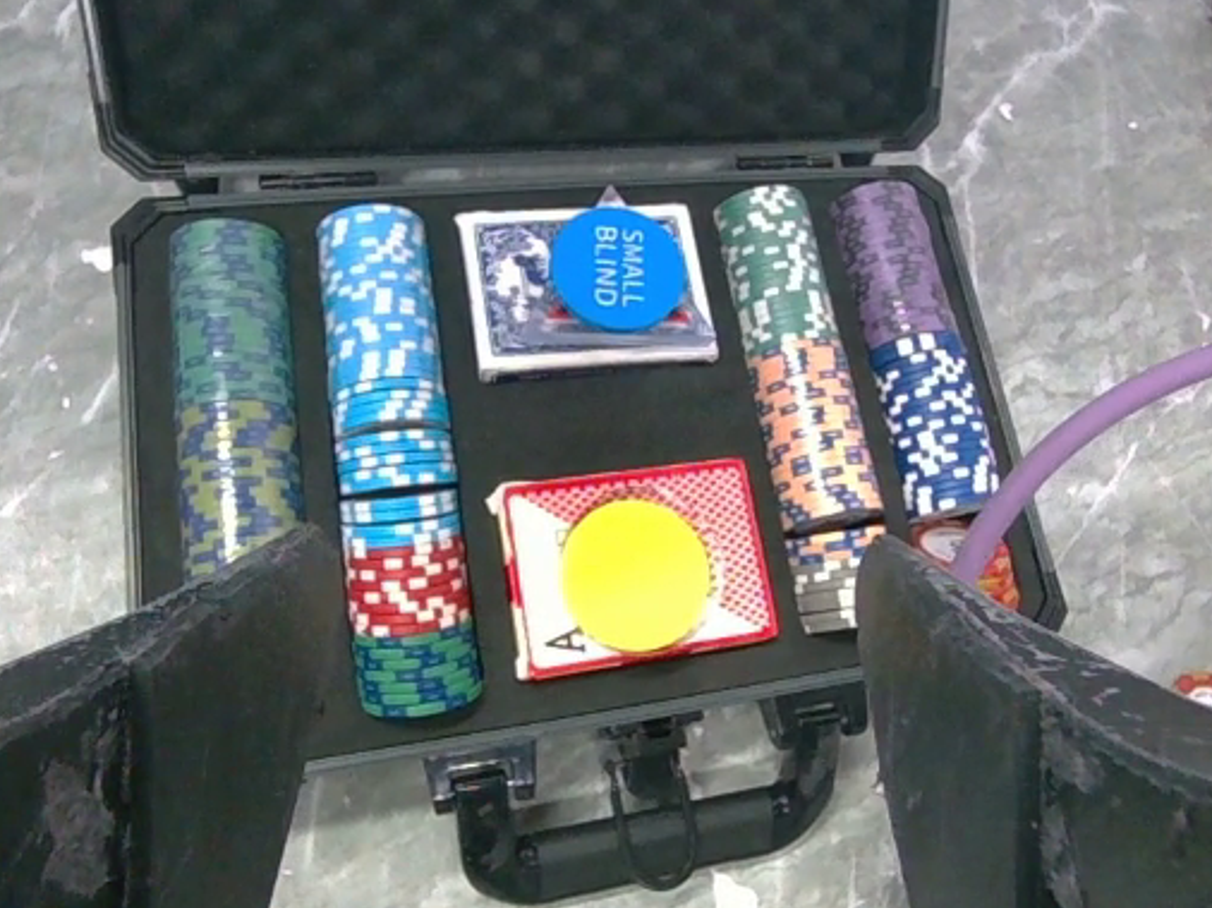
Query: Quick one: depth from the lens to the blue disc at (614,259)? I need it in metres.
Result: roughly 0.376 metres
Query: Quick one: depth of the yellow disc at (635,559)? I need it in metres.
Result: roughly 0.341 metres
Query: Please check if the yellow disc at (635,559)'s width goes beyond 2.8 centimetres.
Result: yep
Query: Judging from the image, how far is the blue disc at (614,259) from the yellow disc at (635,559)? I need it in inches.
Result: roughly 4.3 inches
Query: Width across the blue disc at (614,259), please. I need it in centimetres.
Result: roughly 5.0 centimetres
